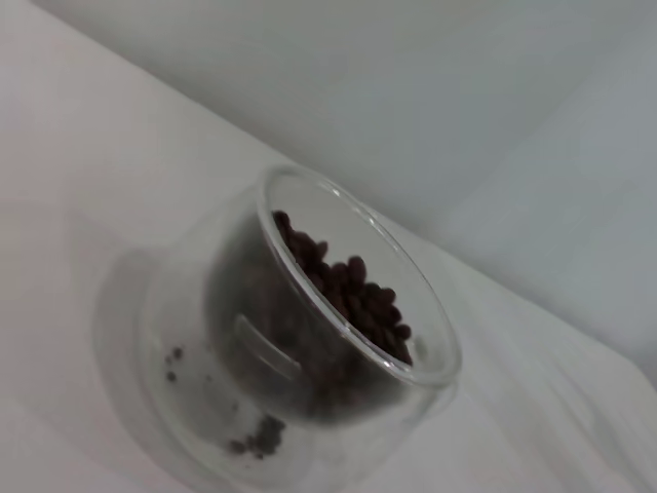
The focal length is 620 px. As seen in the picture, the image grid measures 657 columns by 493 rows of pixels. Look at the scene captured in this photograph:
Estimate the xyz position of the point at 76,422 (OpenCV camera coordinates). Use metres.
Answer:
(-0.070, 0.050, 0.180)

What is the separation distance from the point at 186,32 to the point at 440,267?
0.912 feet

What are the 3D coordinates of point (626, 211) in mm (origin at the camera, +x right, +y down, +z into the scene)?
(298, -37, 617)

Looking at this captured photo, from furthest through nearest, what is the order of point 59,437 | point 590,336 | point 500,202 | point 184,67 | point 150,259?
1. point 590,336
2. point 500,202
3. point 184,67
4. point 150,259
5. point 59,437

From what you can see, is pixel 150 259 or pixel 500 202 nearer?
pixel 150 259

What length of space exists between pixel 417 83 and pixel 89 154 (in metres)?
0.253

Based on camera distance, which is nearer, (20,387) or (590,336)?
(20,387)

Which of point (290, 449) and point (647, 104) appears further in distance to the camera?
point (647, 104)

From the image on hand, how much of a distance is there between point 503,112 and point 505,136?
2.5cm

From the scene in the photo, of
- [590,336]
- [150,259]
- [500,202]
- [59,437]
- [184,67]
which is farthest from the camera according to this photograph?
[590,336]

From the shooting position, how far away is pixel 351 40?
0.406 m

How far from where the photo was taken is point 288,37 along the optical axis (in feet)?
1.284

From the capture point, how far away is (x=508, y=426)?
405 millimetres

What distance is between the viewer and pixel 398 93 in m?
0.446

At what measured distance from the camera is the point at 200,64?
0.387 meters

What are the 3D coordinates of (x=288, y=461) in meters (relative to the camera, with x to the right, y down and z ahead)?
(-0.012, 0.078, 0.229)

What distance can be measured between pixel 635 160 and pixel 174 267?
0.468 metres

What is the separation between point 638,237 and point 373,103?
0.371 metres

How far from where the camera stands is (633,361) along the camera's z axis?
2.820 feet

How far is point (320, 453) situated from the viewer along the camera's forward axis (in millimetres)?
247

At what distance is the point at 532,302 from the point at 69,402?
59.3 centimetres

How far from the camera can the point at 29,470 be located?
0.161m

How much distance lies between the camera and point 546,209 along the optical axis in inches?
23.00
